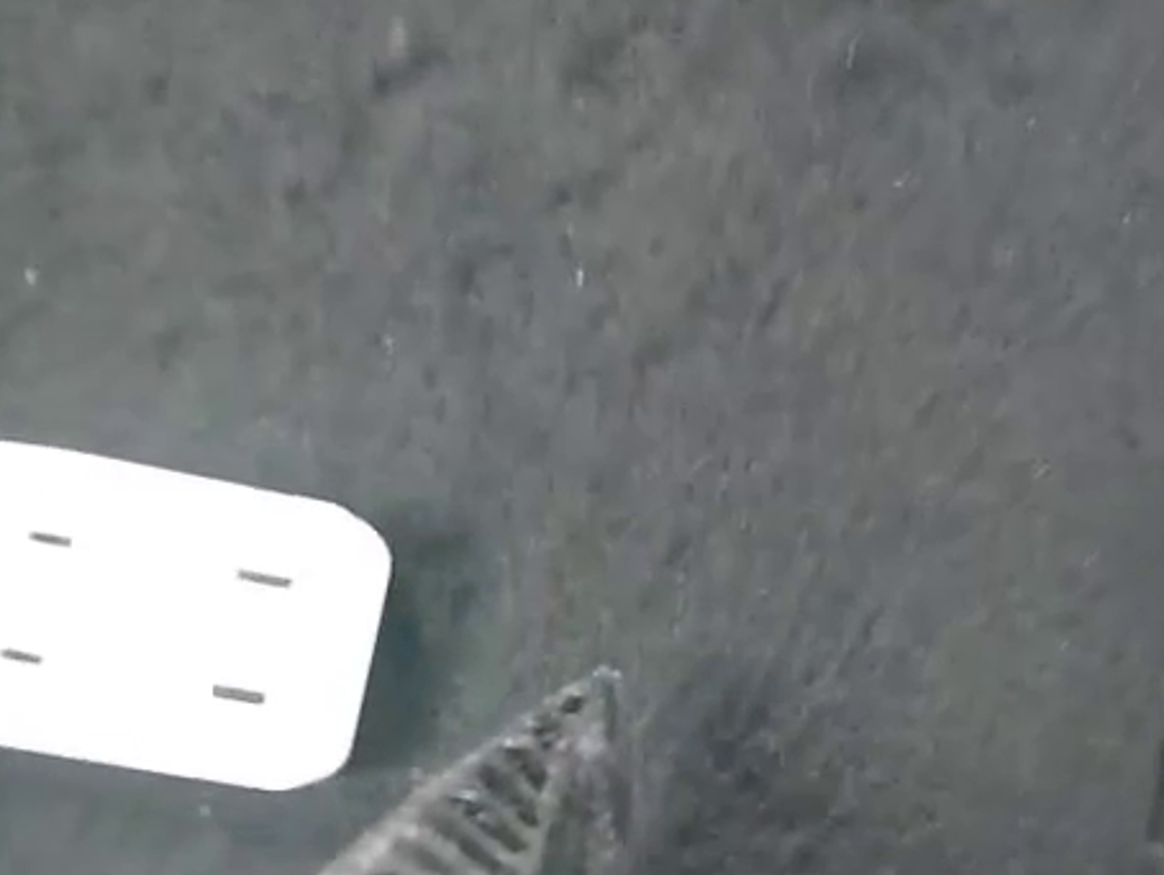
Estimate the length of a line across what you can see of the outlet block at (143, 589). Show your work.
True size ~ 3.1 cm
Endpoints: (113, 766), (164, 470)
Size in the image = sqrt((164 - 113)**2 + (766 - 470)**2) = 300 px
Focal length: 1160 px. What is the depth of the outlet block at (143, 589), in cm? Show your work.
Distance from the camera = focal length * true size / size in the image = 1160 * 3.1 / 300 = 12.0 cm
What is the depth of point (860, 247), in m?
0.154
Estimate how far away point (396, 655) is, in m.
0.139
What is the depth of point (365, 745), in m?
0.137
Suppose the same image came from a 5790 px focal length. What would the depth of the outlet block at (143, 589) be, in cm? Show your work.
Distance from the camera = focal length * true size / size in the image = 5790 * 3.1 / 300 = 59.8 cm
